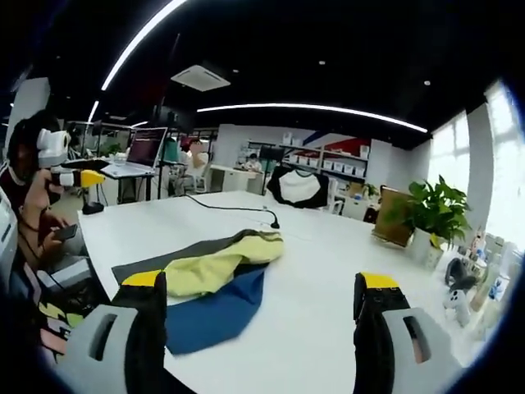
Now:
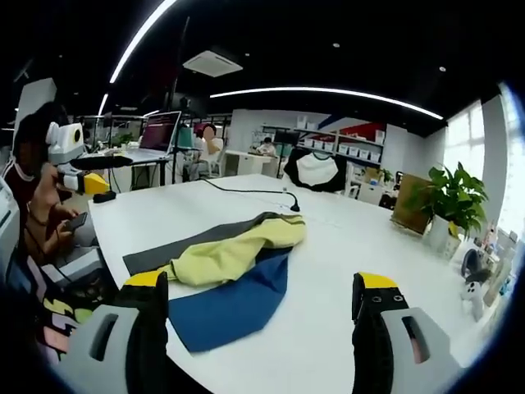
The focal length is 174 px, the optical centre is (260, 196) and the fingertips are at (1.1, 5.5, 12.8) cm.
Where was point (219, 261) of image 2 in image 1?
[199, 275]
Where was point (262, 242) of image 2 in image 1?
[240, 258]
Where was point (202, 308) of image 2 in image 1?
[184, 316]
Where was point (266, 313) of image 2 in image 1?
[241, 323]
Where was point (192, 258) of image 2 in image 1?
[174, 271]
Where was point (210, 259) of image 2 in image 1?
[191, 273]
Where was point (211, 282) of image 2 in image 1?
[191, 294]
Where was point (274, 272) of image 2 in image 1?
[250, 286]
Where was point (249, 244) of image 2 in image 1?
[227, 260]
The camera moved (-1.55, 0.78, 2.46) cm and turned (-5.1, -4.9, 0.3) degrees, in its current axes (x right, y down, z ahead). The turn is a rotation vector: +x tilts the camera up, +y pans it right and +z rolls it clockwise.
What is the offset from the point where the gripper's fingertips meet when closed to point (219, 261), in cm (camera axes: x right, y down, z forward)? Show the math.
Match in image 1: (199, 275)
Lens distortion: too large to triangulate
Estimated depth ≈ 25.8 cm
Right of the camera ≈ -6.5 cm
Down from the camera ≈ 10.4 cm
From the fingertips = (right, down, depth) − fingertips = (-6.5, 10.4, 25.8) − (1.1, 5.5, 12.8) = (-7.6, 4.9, 13.0) cm
Between the fingers? no
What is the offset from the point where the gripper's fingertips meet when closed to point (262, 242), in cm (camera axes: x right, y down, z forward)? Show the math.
Match in image 1: (240, 258)
Lens distortion: small
Corrected for the turn = (240, 258) rotated by (5.1, 4.9, -0.3) degrees = (256, 241)
Parallax in x = 256 − 262 = -6 px, too small to triangulate
Estimated depth ≈ 31.3 cm
Right of the camera ≈ 0.5 cm
Down from the camera ≈ 8.5 cm
From the fingertips = (right, down, depth) − fingertips = (0.5, 8.5, 31.3) − (1.1, 5.5, 12.8) = (-0.6, 3.0, 18.5) cm
Between the fingers? no
